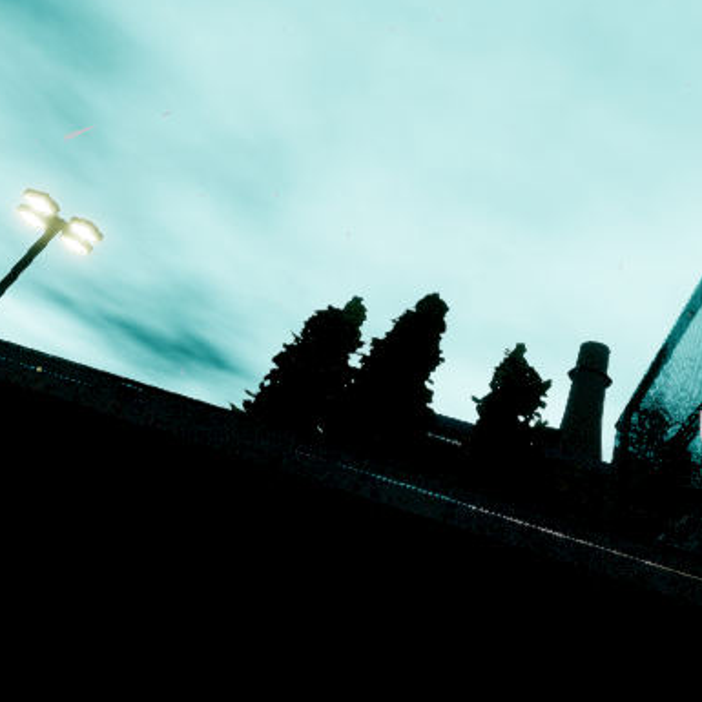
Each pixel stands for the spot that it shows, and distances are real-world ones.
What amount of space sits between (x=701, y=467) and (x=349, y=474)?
27.2ft

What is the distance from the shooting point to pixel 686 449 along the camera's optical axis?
1001 cm

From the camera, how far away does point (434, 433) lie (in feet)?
123

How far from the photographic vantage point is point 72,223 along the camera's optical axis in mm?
17243

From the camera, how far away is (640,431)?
13671 millimetres

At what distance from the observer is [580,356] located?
148 ft

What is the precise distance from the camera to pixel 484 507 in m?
2.83

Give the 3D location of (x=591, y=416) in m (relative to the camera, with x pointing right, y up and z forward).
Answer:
(18.08, -4.86, 42.02)

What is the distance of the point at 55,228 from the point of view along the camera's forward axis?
17.6 m

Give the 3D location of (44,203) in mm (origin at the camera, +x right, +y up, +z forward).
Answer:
(-8013, 4083, 16795)

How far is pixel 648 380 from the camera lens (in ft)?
43.8

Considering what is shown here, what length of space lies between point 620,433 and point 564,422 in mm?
29232

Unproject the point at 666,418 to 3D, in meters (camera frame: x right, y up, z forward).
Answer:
(6.53, -1.40, 11.40)

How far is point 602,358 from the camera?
44261 mm
